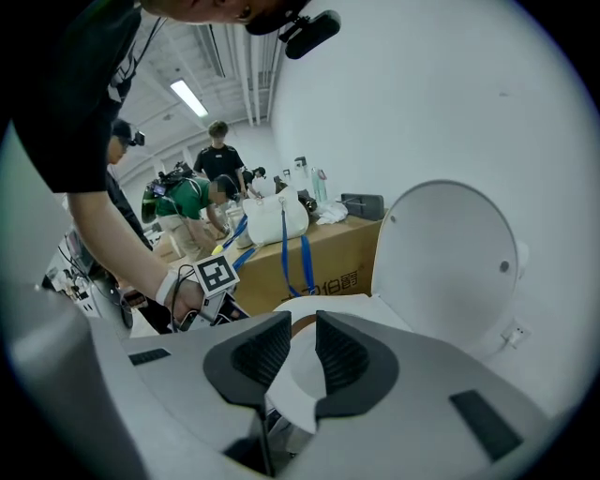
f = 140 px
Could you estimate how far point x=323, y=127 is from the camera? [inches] Somewhere near 37.2 inches.
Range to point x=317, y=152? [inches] I'd say 47.2 inches.
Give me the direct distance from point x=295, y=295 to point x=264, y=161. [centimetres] Approximately 350.7 centimetres.
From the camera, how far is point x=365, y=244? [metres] It's about 0.537 metres away.
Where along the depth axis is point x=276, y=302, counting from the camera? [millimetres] It's 517 millimetres away.
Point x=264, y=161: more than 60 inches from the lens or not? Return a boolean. true
